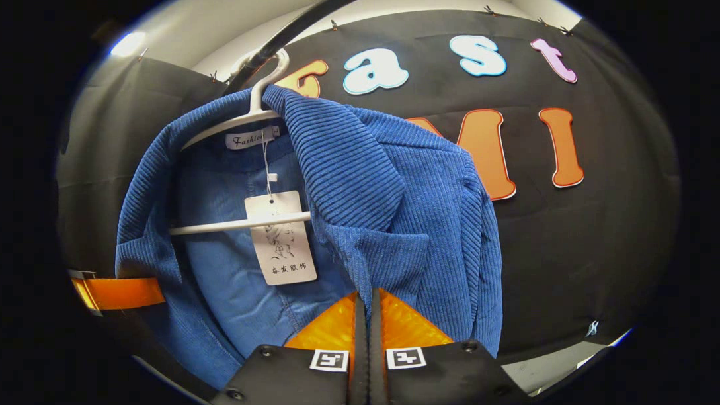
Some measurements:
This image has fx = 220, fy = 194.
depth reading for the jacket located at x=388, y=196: 15.9cm.
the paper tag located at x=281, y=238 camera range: 18.2cm.
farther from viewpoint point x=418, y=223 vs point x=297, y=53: Point x=297, y=53.
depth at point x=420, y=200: 17.5cm.
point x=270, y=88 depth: 15.9cm.
